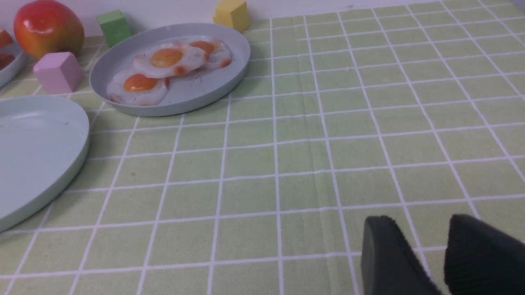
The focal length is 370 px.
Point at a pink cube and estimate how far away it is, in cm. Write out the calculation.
Location: (57, 70)
Edge pixels: (48, 53), (70, 92)
Apparent span = sqrt((70 - 48)^2 + (92 - 53)^2) = 45 px
Actual span: about 5.4 cm
Depth = focal length * actual span / apparent span = 370 * 5.4 / 45 = 44.4 cm
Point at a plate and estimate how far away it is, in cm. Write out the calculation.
Location: (195, 89)
Edge pixels: (93, 89), (250, 50)
Apparent span = sqrt((250 - 93)^2 + (89 - 50)^2) = 162 px
Actual span: about 18.3 cm
Depth = focal length * actual span / apparent span = 370 * 18.3 / 162 = 41.8 cm
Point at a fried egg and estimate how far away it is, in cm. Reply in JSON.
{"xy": [137, 90], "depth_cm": 41.7}
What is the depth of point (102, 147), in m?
0.365
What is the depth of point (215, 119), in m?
0.378
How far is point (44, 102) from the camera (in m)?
0.407
